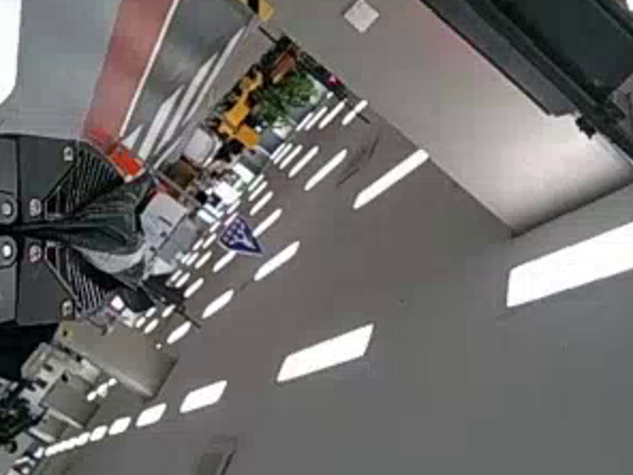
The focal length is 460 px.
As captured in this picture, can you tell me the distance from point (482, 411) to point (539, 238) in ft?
3.434

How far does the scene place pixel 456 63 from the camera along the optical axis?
228.1 cm

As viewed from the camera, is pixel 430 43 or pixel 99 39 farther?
pixel 99 39

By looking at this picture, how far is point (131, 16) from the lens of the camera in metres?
2.960

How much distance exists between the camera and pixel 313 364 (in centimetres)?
382.5

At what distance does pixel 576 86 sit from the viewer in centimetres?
146.3

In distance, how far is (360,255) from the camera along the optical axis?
4.553m

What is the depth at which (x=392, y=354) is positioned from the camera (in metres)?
3.094

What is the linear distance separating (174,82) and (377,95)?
3.630m

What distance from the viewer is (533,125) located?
93.61 inches

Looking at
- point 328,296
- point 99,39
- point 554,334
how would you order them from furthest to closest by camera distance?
1. point 328,296
2. point 99,39
3. point 554,334

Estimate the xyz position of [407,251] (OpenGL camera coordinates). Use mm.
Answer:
(723, -111, -3853)

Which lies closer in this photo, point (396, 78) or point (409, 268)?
point (396, 78)

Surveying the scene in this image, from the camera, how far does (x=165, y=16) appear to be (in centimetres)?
352.3

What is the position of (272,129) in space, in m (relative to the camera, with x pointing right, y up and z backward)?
(-1.018, 2.461, -10.437)

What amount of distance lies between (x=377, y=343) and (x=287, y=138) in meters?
7.999

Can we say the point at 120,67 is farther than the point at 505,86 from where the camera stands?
Yes

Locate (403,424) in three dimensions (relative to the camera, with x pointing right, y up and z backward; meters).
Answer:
(0.460, -1.015, -2.576)

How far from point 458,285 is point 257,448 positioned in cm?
207.9

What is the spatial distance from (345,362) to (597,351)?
1.869 m

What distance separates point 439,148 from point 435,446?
1.545m

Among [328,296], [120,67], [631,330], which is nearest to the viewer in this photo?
[631,330]

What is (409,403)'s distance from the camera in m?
2.657
